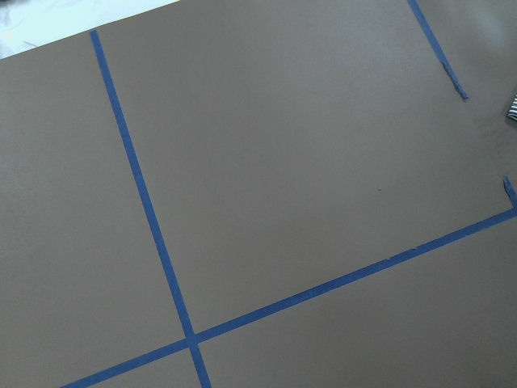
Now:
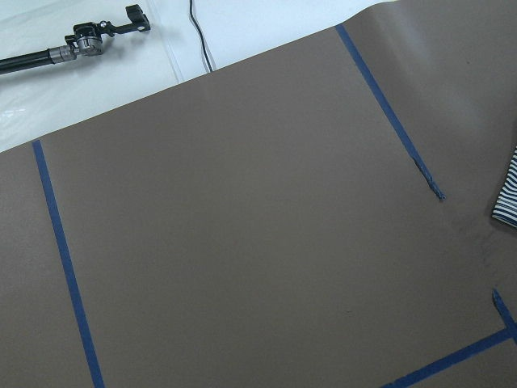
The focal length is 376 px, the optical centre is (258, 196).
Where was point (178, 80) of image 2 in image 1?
out of view
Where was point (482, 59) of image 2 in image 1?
out of view
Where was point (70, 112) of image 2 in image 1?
out of view
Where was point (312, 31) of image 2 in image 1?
out of view
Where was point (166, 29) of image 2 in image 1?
out of view
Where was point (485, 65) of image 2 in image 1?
out of view
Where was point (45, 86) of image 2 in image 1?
out of view
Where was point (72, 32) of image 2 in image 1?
out of view
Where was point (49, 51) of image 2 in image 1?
out of view
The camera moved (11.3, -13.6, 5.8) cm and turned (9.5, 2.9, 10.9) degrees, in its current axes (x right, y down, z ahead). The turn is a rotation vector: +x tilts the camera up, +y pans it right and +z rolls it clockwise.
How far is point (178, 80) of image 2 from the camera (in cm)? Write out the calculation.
Same point in image 1: out of view, so can't triangulate
Estimated depth ~ 58.0 cm
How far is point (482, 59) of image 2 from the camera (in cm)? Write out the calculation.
Same point in image 1: out of view, so can't triangulate
Estimated depth ~ 46.1 cm
